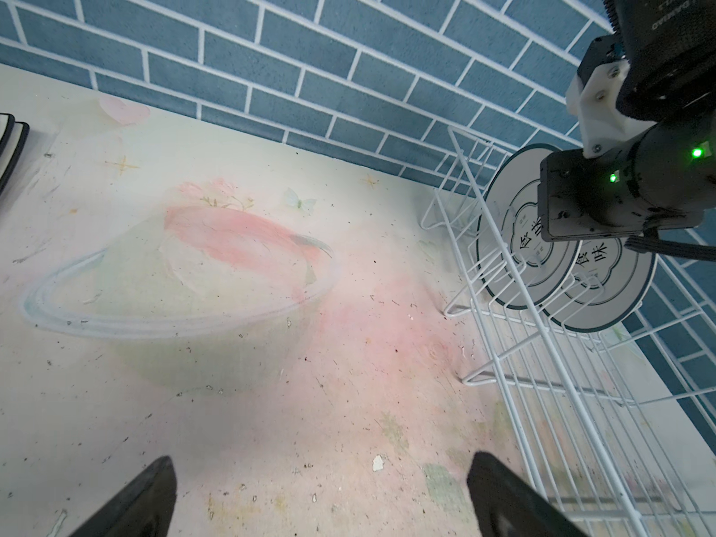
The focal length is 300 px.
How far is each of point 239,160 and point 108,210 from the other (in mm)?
164

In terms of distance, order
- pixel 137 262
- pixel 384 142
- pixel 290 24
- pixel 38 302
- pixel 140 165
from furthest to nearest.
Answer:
1. pixel 384 142
2. pixel 290 24
3. pixel 140 165
4. pixel 137 262
5. pixel 38 302

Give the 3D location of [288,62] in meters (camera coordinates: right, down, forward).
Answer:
(-0.093, -0.247, 0.403)

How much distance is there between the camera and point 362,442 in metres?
0.247

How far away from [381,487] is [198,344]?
0.603ft

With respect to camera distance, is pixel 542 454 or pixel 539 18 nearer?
pixel 542 454

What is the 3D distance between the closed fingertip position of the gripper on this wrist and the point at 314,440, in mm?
160

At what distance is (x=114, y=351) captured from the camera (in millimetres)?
199

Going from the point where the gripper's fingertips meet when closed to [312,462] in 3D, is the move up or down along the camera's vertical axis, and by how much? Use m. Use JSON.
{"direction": "down", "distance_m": 0.082}

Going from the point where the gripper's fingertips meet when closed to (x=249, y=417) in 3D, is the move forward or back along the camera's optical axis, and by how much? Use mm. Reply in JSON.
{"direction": "forward", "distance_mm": 128}

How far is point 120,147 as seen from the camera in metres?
0.311

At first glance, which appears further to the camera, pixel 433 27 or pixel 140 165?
pixel 433 27

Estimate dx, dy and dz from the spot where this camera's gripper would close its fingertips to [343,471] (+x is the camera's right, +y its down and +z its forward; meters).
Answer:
(0.001, 0.092, 0.138)

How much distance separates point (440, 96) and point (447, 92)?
0.011m

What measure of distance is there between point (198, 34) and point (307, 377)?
39.1 cm

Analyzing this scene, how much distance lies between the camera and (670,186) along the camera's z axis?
185 mm

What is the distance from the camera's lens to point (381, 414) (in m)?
0.270

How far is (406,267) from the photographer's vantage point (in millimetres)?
408

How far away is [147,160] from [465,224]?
0.468 meters

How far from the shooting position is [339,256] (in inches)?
14.32

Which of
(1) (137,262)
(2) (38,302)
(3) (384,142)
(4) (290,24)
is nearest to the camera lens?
(2) (38,302)

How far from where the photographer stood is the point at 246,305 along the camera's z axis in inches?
10.66

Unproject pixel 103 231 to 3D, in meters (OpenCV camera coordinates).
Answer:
(-0.230, -0.031, 0.248)

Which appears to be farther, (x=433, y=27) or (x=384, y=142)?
(x=384, y=142)

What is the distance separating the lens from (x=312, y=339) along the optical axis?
0.922ft

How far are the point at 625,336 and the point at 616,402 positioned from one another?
17.0 centimetres

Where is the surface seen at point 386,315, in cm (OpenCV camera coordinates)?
(2.9, 5.2, 34.3)
